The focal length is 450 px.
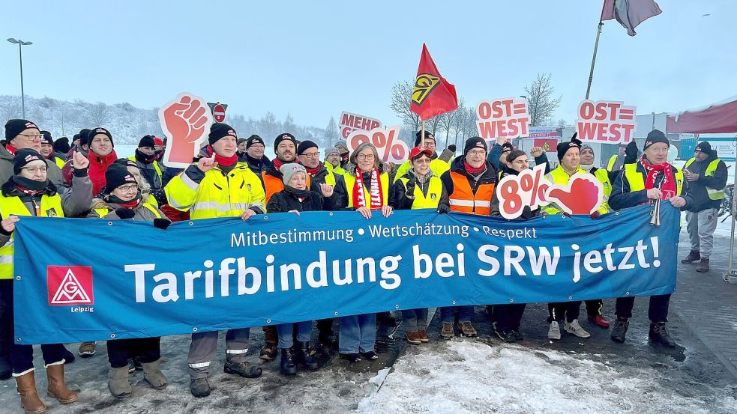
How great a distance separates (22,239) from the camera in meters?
3.33

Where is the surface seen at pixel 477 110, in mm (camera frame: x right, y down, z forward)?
(1954, -1738, 8164)

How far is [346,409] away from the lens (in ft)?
11.1

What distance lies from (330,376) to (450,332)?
1.47 m

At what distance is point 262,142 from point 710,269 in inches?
310

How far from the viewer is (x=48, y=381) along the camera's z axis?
3.60m

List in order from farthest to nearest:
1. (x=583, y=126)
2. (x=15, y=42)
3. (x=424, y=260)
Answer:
1. (x=15, y=42)
2. (x=583, y=126)
3. (x=424, y=260)

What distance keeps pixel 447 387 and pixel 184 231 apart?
249cm

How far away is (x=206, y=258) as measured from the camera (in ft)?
12.4

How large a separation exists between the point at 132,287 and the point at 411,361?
8.08 ft

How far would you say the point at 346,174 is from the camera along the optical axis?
4703 millimetres

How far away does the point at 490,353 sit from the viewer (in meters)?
4.37

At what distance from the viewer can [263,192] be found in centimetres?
418

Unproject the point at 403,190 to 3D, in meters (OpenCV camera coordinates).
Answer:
(0.36, -0.17, 4.68)

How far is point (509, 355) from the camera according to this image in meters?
4.33

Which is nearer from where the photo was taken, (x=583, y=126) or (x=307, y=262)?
(x=307, y=262)

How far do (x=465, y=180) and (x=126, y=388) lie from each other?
3.63 m

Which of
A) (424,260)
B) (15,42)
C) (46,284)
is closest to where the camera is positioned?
(46,284)

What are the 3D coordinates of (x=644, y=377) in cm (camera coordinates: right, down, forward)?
(240, 149, 395)

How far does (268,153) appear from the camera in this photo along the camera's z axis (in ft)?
216

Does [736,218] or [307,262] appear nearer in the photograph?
[307,262]

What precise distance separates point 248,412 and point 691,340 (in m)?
4.64

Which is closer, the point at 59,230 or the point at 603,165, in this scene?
the point at 59,230
